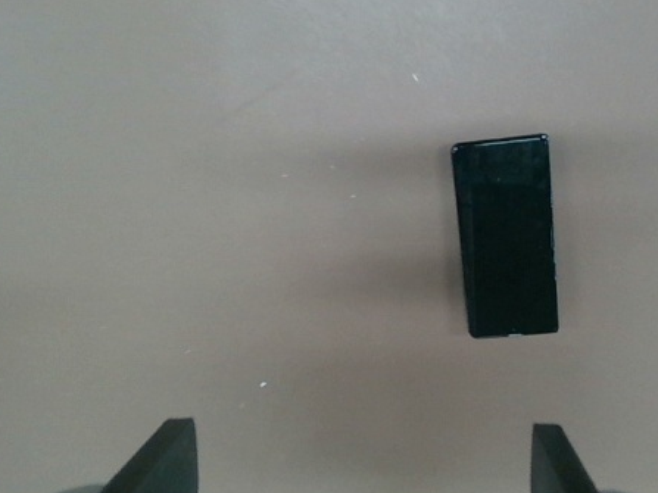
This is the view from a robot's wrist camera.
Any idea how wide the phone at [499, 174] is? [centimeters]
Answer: 6.9 centimeters
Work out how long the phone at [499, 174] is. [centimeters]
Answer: 15.6 centimeters
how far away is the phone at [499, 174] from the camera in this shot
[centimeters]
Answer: 42.0 centimeters
